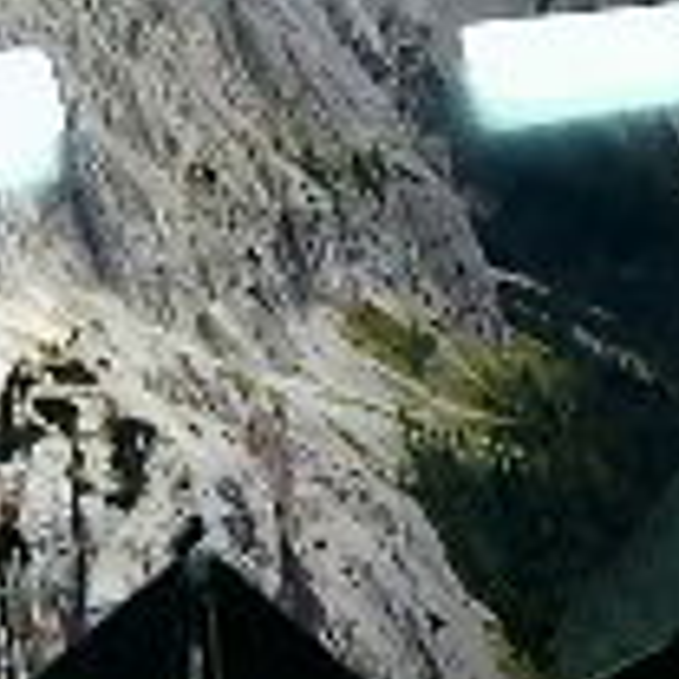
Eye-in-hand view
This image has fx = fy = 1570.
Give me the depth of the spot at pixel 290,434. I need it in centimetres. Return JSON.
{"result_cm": 54.6}

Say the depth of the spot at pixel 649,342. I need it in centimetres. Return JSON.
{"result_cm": 65.0}

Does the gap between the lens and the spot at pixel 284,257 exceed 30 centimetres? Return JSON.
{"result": true}

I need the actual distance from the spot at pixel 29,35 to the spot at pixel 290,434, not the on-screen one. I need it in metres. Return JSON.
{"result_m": 0.164}

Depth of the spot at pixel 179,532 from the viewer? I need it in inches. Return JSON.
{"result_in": 20.2}

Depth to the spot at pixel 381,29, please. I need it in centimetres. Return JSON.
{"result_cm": 61.8}

